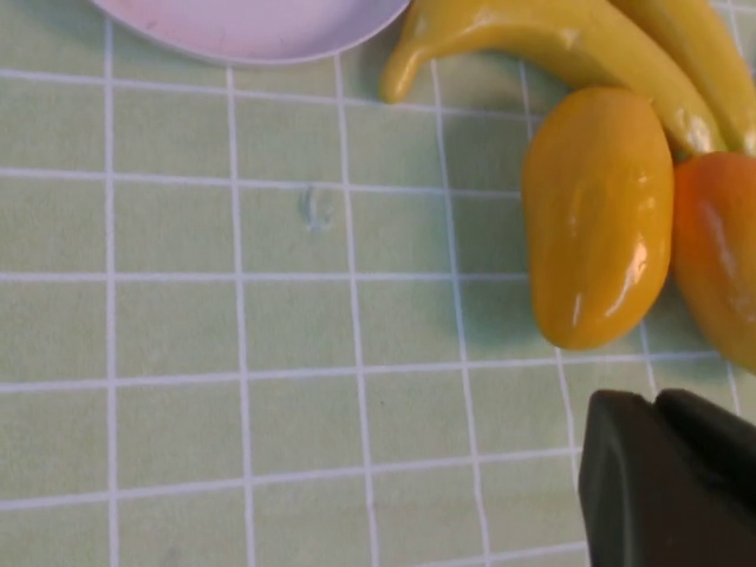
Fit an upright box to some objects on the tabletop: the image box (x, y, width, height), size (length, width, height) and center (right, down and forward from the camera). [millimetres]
1. yellow mango: [522, 87, 152, 263]; [114, 55, 54]; [90, -27, 313] mm

